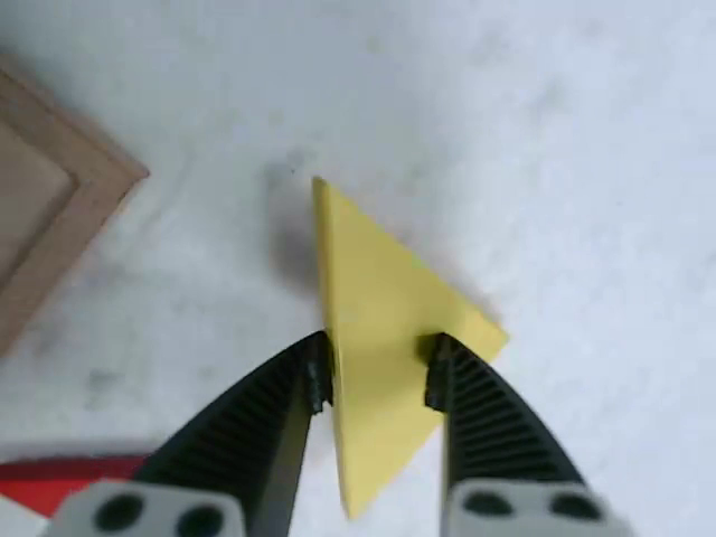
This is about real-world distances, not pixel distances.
The distance of the spot at pixel [575, 421] from the spot at pixel [84, 378] is about fifteen centimetres.
The spot at pixel [84, 378] sits fifteen centimetres from the camera.
Looking at the spot at pixel [675, 398] and the spot at pixel [85, 148], the camera sits closer to the spot at pixel [85, 148].
The camera sees the spot at pixel [310, 346] at a depth of twelve centimetres.
